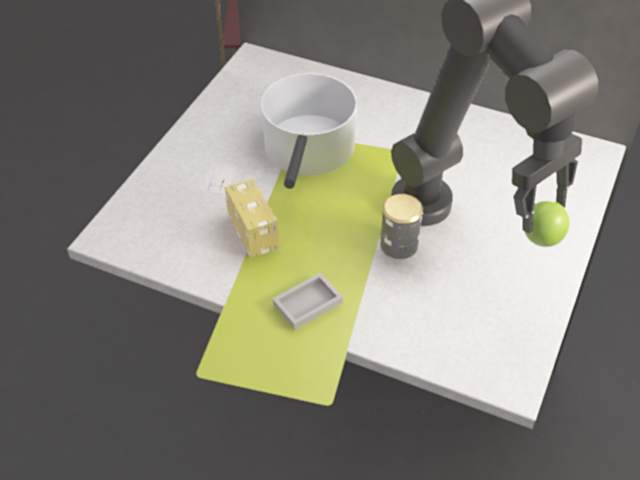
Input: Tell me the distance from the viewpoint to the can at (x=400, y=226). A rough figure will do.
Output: 5 ft
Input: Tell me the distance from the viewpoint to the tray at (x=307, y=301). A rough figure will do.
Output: 5 ft
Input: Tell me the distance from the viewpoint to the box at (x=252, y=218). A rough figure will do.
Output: 6 ft
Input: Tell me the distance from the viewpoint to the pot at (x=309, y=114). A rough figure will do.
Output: 7 ft
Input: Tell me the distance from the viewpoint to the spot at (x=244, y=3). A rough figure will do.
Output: 7 ft
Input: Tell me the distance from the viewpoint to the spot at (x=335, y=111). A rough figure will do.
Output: 6 ft
